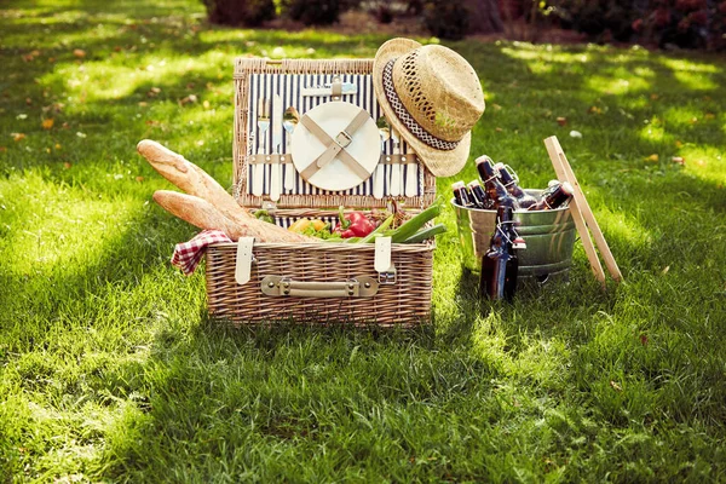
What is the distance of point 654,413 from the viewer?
230cm

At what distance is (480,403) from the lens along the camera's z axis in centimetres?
237

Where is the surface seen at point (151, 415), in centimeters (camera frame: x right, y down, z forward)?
(-62, 51, 230)

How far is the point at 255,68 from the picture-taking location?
3455 millimetres

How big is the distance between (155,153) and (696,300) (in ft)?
7.08

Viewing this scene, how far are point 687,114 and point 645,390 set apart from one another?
4.51 metres

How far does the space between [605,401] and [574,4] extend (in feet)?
33.8

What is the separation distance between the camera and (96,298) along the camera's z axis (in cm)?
305

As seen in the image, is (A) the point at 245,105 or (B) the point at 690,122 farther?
(B) the point at 690,122

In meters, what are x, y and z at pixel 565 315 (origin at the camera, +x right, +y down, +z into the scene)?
(0.75, 0.27, 2.93)

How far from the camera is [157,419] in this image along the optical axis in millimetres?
2287

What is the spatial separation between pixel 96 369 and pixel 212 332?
41 centimetres

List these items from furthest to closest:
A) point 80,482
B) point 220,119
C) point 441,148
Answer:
1. point 220,119
2. point 441,148
3. point 80,482

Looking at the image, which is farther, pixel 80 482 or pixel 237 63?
pixel 237 63

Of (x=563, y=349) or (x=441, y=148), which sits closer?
(x=563, y=349)

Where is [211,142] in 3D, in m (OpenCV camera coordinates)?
(-1.03, -0.68, 5.36)

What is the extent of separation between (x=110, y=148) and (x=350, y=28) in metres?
7.64

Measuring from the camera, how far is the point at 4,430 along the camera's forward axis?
2238mm

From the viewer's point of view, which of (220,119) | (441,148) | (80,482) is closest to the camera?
(80,482)

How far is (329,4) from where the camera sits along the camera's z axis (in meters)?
12.3

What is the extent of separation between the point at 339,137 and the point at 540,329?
117 cm

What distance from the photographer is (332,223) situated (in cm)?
345

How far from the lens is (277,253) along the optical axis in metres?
2.71
